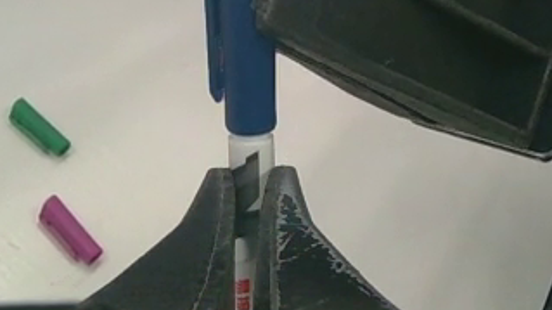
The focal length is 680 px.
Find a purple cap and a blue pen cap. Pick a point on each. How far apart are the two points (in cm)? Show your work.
Purple cap: at (54, 213), depth ≈ 35.8 cm
Blue pen cap: at (239, 54), depth ≈ 13.5 cm
Gap in the image plane ≈ 14.1 cm
Depth gap = 35.8 − 13.5 = 22.3 cm
Straight-line distance = √(gap in the image plane² + depth gap²) = √(14.1² + 22.3²) = 26.4 cm
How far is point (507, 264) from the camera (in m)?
0.476
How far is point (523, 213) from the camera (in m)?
0.521
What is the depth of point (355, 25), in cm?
14.5
